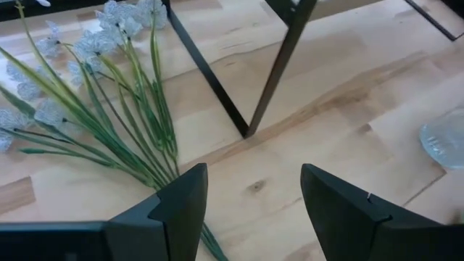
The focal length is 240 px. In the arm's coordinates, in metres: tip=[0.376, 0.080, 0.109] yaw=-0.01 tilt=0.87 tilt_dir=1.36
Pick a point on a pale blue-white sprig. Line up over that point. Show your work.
Pale blue-white sprig: at (48, 44)
Going straight down, the gripper lands at: (216, 213)
Gap right in the image ≈ -0.185 m
Gap up in the image ≈ 0.162 m
Image right, in the arm's axes = (cos(yaw), sin(yaw)) = (cos(-0.01), sin(-0.01)) = (1.000, -0.010)
Image up, in the arm's axes = (-sin(yaw), cos(yaw)) = (0.010, 1.000)
Move = gap right * image right + gap up * image up = -0.185 * (1.000, -0.010) + 0.162 * (0.010, 1.000) = (-0.183, 0.164) m
Goal = tip + move = (0.376, 0.080) + (-0.183, 0.164) = (0.193, 0.244) m
Distance to move = sqrt((-0.183)^2 + 0.164^2) = 0.246 m
Lined up before moving (within 0.02 m)? 0.246 >= 0.02, so no
